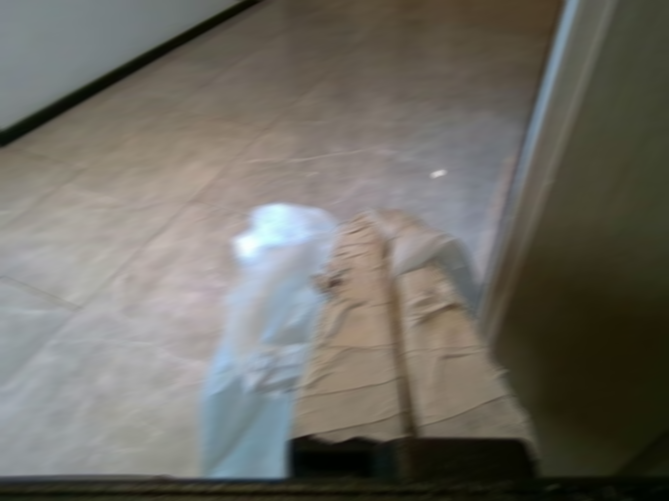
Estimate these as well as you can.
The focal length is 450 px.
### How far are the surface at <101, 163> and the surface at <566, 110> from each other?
1479 millimeters

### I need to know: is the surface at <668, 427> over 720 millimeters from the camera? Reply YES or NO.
NO

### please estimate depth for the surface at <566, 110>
280 millimeters

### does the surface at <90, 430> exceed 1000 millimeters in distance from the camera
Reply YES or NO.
NO

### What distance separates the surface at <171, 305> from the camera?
1016 millimeters

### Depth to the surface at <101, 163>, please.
1443 millimeters

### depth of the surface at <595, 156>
284 millimeters

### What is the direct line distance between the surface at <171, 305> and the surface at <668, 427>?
913 millimeters

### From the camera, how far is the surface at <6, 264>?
1126 millimeters

